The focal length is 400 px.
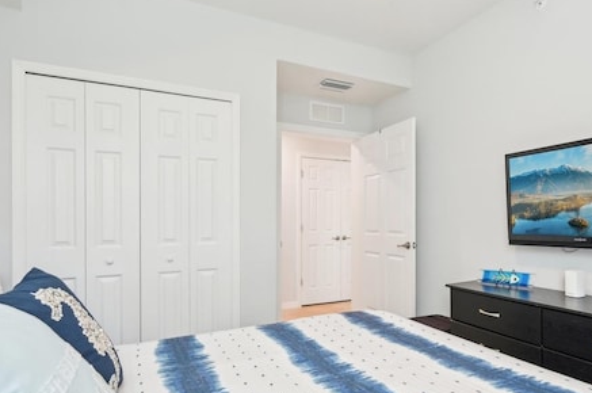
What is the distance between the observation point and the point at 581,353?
1.81 m

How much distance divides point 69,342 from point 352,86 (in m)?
3.34

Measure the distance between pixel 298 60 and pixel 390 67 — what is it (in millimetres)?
957

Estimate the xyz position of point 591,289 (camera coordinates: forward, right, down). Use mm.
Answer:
(2170, 1767, 554)

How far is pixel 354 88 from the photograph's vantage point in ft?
13.1

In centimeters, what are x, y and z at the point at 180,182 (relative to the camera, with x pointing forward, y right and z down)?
(308, -83, -10)

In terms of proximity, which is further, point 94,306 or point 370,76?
point 370,76

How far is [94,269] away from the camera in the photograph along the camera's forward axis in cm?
283

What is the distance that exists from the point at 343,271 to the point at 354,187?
168 centimetres

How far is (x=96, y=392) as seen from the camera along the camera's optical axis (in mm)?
906

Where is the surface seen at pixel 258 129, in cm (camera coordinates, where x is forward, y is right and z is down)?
(331, -29, -54)

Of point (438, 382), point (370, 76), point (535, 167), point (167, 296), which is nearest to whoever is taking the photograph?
point (438, 382)

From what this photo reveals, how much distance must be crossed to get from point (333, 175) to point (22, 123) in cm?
374

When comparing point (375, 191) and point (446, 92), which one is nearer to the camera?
point (446, 92)

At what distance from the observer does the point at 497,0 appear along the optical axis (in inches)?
113

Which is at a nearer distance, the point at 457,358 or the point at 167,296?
the point at 457,358

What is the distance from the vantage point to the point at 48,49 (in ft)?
9.28

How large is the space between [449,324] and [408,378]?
69.0 inches

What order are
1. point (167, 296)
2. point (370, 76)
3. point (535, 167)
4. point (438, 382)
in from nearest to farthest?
1. point (438, 382)
2. point (535, 167)
3. point (167, 296)
4. point (370, 76)

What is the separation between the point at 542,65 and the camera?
257 cm

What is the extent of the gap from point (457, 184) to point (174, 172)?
2.27 meters

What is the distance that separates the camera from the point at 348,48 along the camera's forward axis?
367cm

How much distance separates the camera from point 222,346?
1711 millimetres
